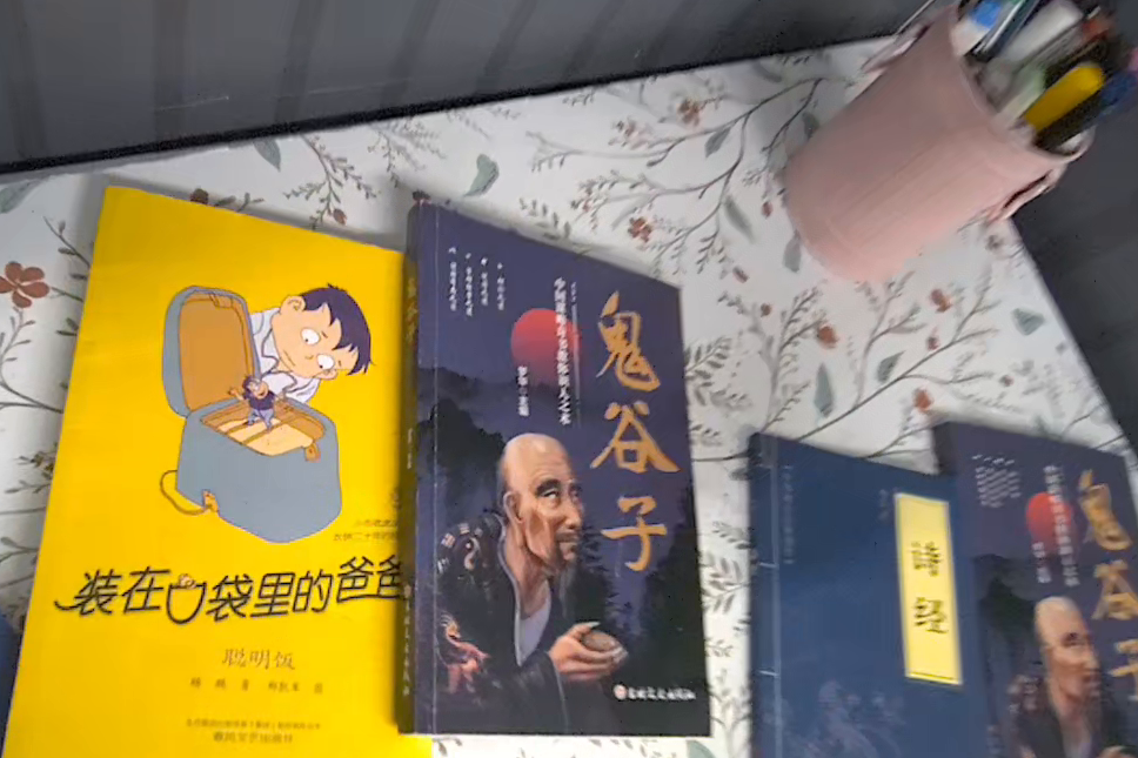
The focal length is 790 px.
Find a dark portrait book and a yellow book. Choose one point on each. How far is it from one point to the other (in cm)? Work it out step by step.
Dark portrait book: pixel (557, 599), depth: about 32.9 cm
Yellow book: pixel (213, 648), depth: about 28.0 cm
Gap across the image: about 12.8 cm
Depth gap = 32.9 - 28.0 = 4.9 cm
Total distance = sqrt(gap across the image^2 + depth gap^2) = sqrt(12.8^2 + 4.9^2) = 13.7 cm
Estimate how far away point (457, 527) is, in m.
0.32
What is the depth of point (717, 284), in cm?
43.9
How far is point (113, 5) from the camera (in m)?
0.29
